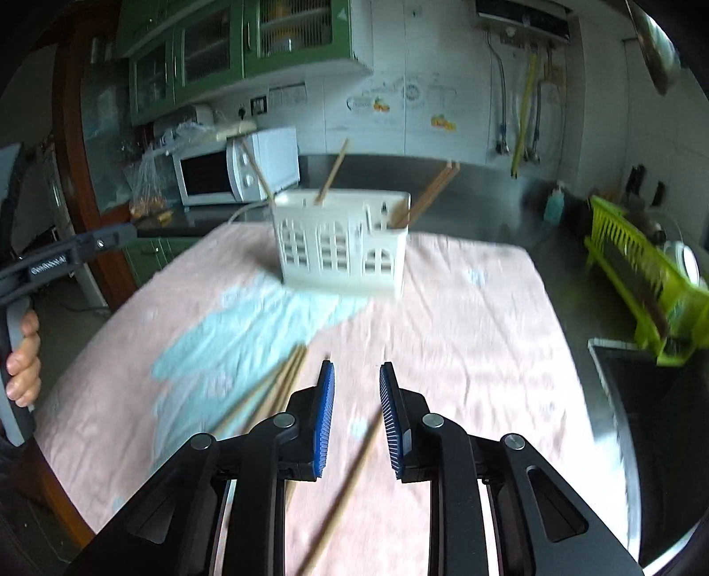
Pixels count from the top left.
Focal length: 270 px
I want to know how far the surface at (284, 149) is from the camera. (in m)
0.890 m
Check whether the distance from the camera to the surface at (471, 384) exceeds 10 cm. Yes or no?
Yes
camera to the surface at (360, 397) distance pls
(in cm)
27.8 cm
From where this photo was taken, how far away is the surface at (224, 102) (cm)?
94.0 cm
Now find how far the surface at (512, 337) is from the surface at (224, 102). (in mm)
1442 mm
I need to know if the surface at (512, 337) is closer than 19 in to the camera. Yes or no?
Yes
